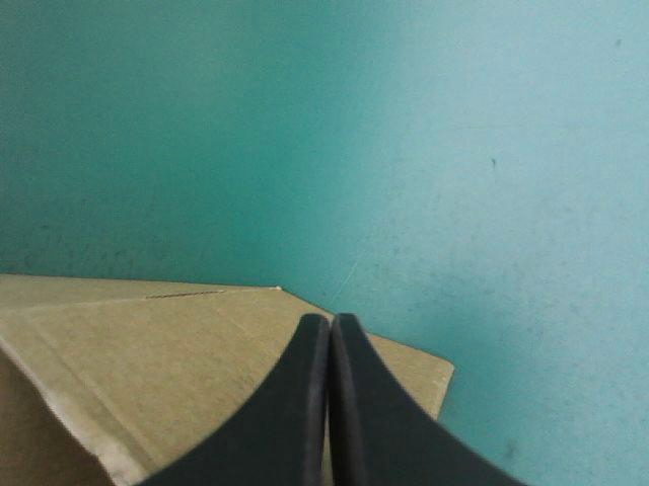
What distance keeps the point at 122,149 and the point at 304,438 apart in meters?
0.288

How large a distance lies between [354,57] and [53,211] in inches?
8.47

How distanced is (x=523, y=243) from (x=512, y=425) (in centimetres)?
8.8

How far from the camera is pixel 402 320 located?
261mm

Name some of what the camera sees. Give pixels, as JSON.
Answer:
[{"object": "board", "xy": [153, 345]}]

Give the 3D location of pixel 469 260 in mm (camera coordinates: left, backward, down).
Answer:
(-74, -256, 21)

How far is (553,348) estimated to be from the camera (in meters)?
0.241

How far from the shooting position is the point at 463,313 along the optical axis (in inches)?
9.97

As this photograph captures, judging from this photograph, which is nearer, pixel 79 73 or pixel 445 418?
pixel 445 418

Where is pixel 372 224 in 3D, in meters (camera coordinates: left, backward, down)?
(-0.027, -0.271, 0.003)

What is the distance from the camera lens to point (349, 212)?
27.6 centimetres

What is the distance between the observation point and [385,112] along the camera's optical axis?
277 mm

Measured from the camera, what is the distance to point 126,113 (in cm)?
32.1

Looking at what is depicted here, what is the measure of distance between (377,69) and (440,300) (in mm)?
131

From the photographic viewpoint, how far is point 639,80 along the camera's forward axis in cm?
24.5

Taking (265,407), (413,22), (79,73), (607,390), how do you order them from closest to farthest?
(265,407) → (607,390) → (413,22) → (79,73)

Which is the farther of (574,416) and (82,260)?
(82,260)

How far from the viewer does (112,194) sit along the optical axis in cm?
31.7
